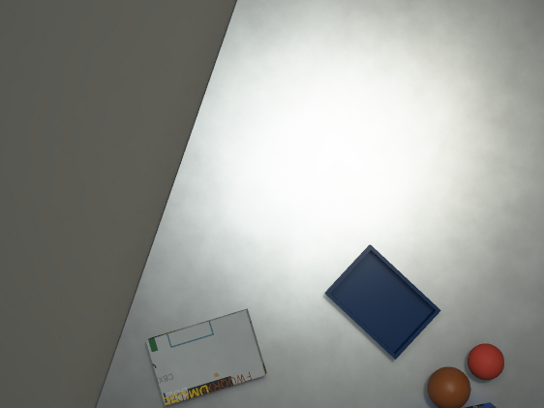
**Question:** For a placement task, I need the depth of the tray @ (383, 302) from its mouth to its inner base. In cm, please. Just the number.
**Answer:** 1.4

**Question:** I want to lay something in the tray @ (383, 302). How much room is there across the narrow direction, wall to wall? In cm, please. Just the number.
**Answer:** 6.6

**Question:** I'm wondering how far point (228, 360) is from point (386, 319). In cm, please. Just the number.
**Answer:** 18.2

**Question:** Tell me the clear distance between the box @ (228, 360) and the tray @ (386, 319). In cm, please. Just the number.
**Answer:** 8.8

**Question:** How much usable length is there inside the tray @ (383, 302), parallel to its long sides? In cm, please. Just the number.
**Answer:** 9.8

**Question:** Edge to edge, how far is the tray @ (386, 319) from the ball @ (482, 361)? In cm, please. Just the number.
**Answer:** 5.4

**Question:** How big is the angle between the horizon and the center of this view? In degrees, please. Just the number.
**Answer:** 86

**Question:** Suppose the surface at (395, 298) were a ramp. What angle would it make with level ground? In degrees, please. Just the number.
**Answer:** 0

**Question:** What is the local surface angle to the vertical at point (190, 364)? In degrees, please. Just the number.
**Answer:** 90

